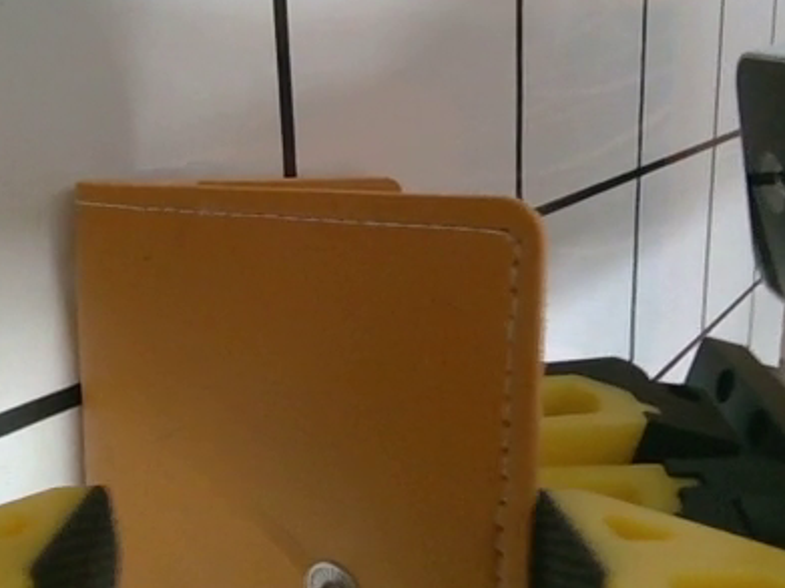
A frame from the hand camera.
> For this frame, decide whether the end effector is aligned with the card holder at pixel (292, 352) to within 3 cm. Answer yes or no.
yes
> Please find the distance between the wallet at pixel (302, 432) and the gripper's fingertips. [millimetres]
12 mm
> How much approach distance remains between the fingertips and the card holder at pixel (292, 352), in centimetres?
1.5 cm
